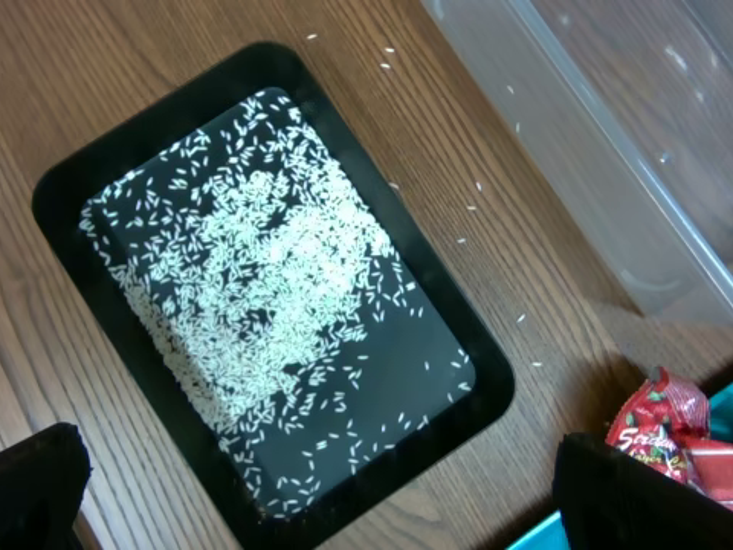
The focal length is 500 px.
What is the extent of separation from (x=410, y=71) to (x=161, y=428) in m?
0.295

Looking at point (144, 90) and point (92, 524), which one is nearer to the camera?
point (92, 524)

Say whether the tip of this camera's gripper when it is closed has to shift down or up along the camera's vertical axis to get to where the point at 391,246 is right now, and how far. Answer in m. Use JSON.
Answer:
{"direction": "up", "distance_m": 0.053}

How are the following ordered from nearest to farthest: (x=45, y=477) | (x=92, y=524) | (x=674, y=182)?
(x=45, y=477), (x=92, y=524), (x=674, y=182)

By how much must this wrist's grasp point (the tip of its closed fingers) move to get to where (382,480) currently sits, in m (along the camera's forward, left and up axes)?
(0.216, -0.019, -0.094)

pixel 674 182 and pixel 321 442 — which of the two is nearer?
pixel 321 442

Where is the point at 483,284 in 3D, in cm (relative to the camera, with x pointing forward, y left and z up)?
(34.2, -7.7, -0.7)

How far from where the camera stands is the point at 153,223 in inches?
12.53

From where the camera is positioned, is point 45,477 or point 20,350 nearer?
point 45,477

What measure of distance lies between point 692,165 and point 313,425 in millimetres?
318

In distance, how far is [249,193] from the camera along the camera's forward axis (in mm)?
327

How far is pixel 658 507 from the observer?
0.236ft

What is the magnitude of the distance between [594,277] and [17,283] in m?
0.388

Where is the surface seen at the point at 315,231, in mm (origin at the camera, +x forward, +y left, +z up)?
(329, 35, 29)

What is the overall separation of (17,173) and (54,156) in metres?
0.027

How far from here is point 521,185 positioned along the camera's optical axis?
35.2 cm

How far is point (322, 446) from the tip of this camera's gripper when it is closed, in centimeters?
23.5

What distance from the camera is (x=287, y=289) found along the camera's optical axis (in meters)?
0.323

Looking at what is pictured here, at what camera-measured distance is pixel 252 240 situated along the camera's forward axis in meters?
0.324

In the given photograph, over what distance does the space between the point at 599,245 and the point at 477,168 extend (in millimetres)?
95

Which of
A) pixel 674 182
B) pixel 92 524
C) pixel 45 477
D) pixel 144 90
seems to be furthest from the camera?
pixel 674 182

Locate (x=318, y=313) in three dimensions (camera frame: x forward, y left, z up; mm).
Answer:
(324, 32, -25)

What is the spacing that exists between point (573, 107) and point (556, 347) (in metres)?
0.156

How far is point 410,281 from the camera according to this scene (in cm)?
33.3

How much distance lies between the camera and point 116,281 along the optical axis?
0.312m

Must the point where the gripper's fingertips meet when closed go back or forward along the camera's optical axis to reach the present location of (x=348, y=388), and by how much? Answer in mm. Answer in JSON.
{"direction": "forward", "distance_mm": 227}

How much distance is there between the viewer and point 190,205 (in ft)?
1.056
